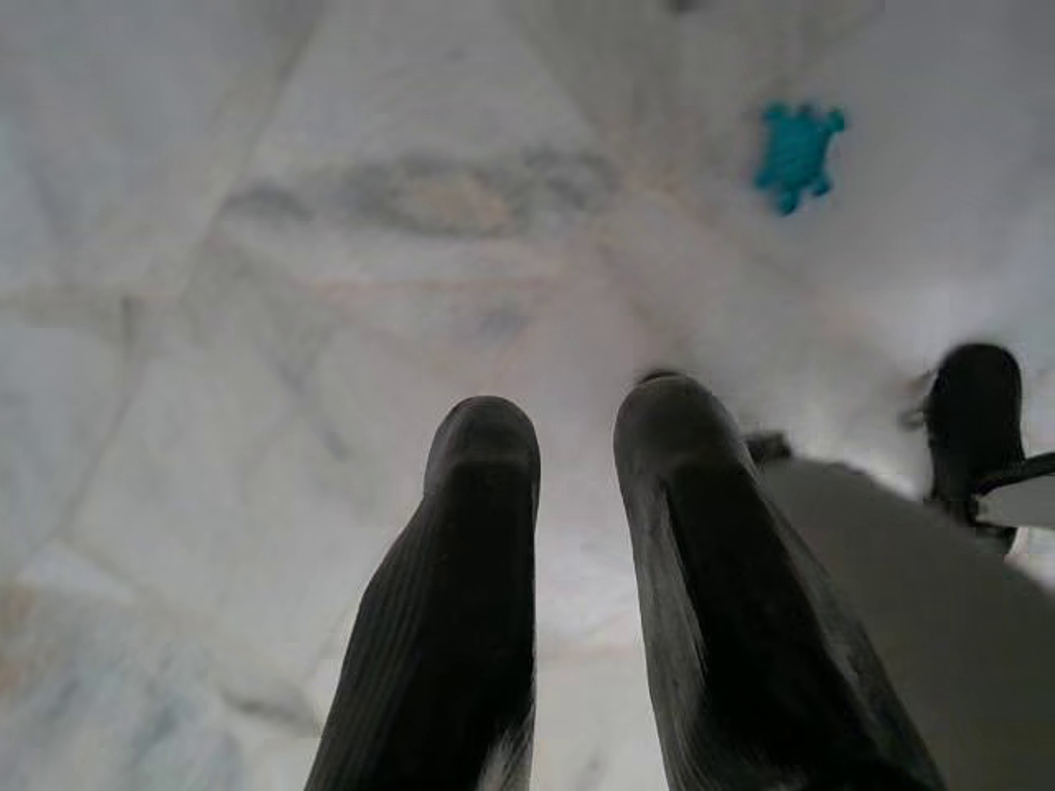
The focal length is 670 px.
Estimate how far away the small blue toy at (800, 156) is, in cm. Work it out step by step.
Real size ≈ 8.8 cm
Edges: (793, 211), (807, 105)
Apparent size = √((807 - 793)² + (211 - 105)²) = 107 px
Distance from the camera = focal length × real size / apparent size = 670 × 8.8 / 107 = 55.1 cm
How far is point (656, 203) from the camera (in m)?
0.593
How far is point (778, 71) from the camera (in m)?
0.565
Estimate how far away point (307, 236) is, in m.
0.638
